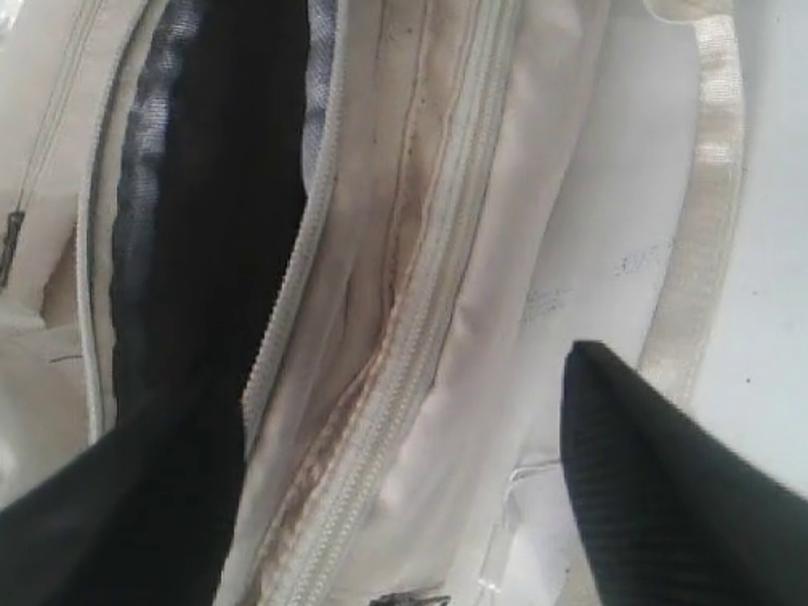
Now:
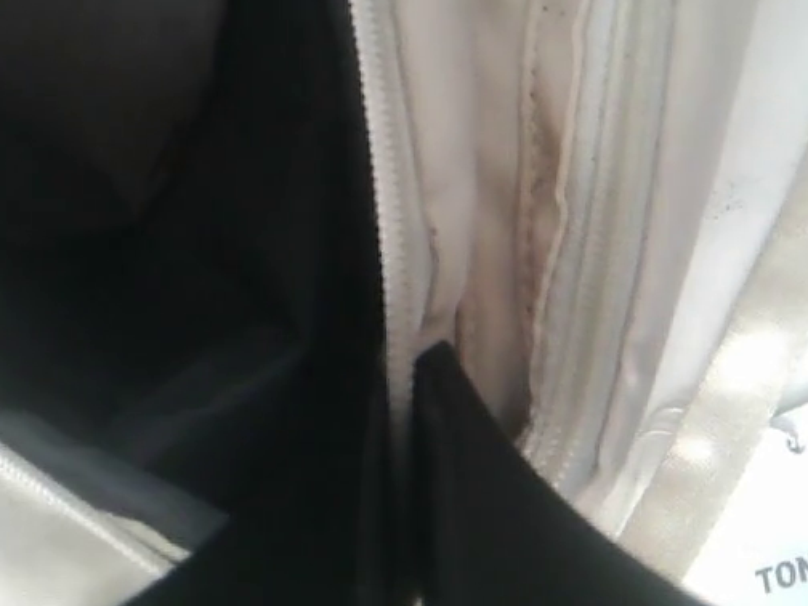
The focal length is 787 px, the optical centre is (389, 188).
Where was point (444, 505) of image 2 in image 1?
on the gripper
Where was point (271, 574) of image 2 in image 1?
on the gripper
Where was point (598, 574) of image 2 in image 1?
on the gripper
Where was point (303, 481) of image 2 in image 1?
on the gripper
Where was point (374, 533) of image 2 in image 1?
on the gripper
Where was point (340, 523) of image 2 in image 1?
on the gripper
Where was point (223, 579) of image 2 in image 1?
on the gripper
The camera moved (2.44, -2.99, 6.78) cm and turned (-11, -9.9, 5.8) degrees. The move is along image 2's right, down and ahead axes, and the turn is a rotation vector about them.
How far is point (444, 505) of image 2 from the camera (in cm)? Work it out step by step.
Match in image 1: it moves with the camera, so can't triangulate
Depth by eye ≈ 7.6 cm
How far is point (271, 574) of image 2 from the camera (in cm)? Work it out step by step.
Match in image 1: it moves with the camera, so can't triangulate
Depth by eye ≈ 6.3 cm
